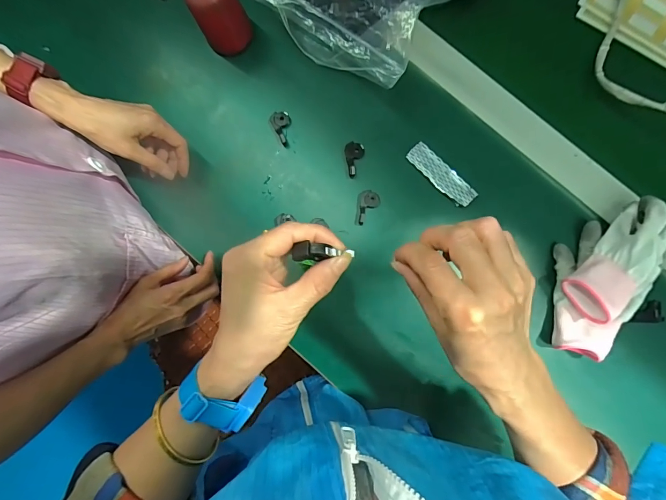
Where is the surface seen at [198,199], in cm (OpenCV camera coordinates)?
(-18.3, -6.8, 49.6)

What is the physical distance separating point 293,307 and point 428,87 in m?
0.379

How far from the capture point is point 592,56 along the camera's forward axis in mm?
494

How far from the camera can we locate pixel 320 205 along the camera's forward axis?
49.4 cm

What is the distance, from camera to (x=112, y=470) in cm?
24.7

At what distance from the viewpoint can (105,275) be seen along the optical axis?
0.387 meters

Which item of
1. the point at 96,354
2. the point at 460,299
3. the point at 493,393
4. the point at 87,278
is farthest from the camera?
the point at 96,354

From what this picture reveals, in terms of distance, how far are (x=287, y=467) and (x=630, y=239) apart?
17.42 inches

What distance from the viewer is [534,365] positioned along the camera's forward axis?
0.242 metres

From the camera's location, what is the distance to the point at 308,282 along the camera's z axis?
22.8cm

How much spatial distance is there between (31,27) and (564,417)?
0.770 metres

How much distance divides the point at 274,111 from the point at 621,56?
1.508 feet

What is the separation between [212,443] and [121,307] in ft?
0.775

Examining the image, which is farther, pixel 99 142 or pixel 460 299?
pixel 99 142

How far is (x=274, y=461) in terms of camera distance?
0.745 ft

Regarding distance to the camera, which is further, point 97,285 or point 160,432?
point 97,285

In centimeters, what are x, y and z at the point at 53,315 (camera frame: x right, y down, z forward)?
(-27.2, 6.3, 35.3)

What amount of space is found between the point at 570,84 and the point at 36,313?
69.8 centimetres

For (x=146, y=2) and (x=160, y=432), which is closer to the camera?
(x=160, y=432)

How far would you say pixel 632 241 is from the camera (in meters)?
0.414

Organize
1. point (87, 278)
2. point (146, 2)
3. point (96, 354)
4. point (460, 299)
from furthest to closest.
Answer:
1. point (146, 2)
2. point (96, 354)
3. point (87, 278)
4. point (460, 299)

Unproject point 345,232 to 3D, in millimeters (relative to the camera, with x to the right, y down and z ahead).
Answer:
(17, -23, 483)

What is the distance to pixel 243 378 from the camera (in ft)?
0.751
